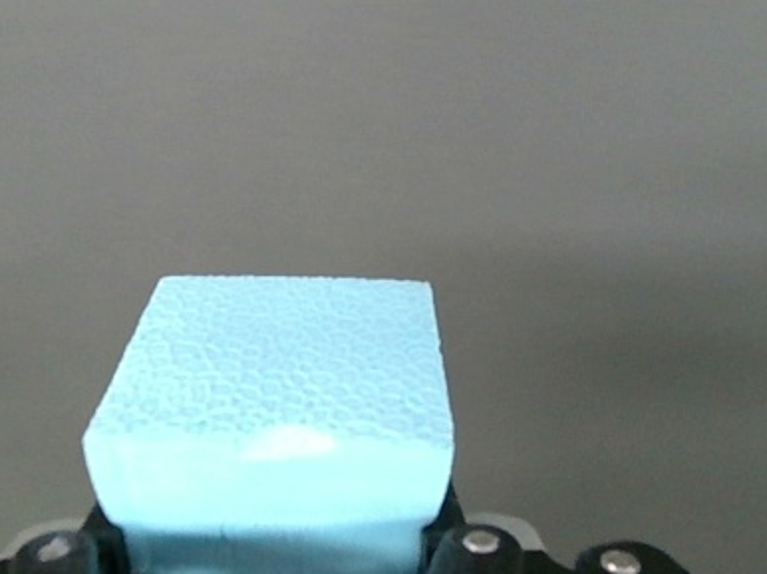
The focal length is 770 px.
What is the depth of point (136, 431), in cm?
11.2
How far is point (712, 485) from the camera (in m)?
0.581
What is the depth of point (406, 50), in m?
0.508
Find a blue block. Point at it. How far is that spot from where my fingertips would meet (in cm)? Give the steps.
Where the fingertips would meet: pixel (287, 512), depth ≈ 16.4 cm
Blue block: pixel (271, 435), depth ≈ 11.4 cm
Forward = object depth − fingertip depth = 11.4 − 16.4 = -5.0 cm
Right of the fingertips ≈ 0.1 cm
Down from the fingertips ≈ -3.0 cm
Straight-line distance = √(forward² + right² + down²) = √((-5.0)² + 0.1² + (-3.0)²) = 5.8 cm
